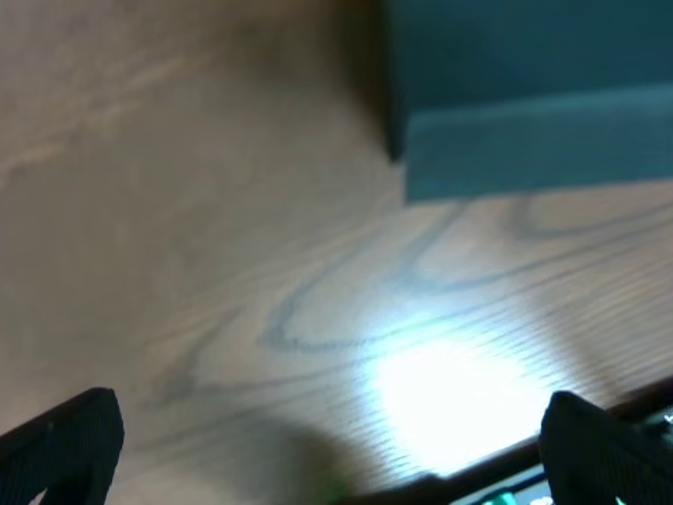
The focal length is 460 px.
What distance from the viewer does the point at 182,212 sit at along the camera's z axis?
360 mm

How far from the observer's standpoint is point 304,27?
13.49 inches

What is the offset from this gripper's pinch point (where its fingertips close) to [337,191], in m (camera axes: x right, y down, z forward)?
(0.003, -0.081, 0.257)

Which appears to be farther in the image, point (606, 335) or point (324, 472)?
point (324, 472)

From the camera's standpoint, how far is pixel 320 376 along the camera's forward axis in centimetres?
36.6

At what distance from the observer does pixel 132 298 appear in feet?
1.209

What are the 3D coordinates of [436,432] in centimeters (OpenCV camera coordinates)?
(8.0, 14.4, 36.4)

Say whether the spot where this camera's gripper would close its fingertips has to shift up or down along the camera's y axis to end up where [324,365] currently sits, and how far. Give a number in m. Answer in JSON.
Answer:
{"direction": "down", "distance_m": 0.057}

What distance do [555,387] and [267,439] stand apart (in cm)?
23.4

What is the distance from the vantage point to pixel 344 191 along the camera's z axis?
352 millimetres

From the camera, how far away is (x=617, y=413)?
35.5 centimetres

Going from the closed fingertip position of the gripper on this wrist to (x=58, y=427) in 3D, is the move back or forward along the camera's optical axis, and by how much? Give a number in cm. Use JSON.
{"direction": "back", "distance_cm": 2.0}

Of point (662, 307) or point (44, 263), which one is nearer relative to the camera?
point (662, 307)

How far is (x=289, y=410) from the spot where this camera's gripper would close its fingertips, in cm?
29.3

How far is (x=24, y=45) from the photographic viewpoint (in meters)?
0.356

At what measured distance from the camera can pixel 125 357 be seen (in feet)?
1.226

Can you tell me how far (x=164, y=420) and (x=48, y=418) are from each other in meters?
0.334

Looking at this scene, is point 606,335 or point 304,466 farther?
point 304,466

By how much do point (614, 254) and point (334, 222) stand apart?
0.213m

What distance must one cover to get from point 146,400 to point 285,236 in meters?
0.182

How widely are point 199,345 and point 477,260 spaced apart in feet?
0.758

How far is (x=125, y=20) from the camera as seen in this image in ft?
1.146

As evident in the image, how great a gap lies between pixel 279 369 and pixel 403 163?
190 millimetres

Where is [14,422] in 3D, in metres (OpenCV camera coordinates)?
(-0.279, 0.148, 0.385)

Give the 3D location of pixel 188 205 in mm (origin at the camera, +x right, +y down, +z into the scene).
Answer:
(-118, -37, 359)
